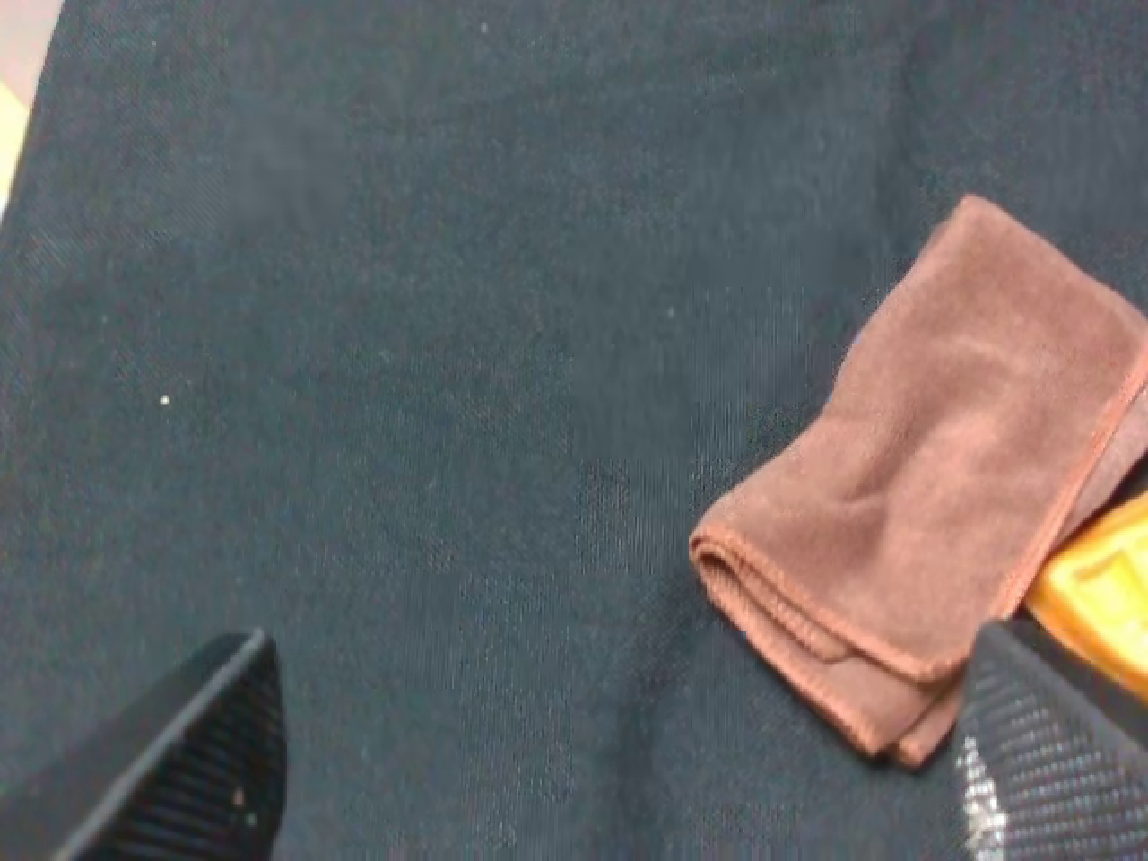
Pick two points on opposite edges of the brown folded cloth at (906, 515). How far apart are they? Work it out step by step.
Physical span ≈ 16.4 cm
Endpoints: (786, 677), (1087, 275)
Span in the image = √((1087 − 786)² + (677 − 275)²) = 502 px
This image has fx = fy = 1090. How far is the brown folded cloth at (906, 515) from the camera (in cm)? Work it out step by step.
Distance = focal length × physical span ÷ span in the image = 1090 × 16.4 ÷ 502 = 35.6 cm
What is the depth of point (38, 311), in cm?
37.9
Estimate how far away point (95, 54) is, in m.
0.41
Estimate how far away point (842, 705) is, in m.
0.32
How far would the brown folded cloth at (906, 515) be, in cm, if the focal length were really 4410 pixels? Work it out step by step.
Distance = focal length × physical span ÷ span in the image = 4410 × 16.4 ÷ 502 = 144.1 cm
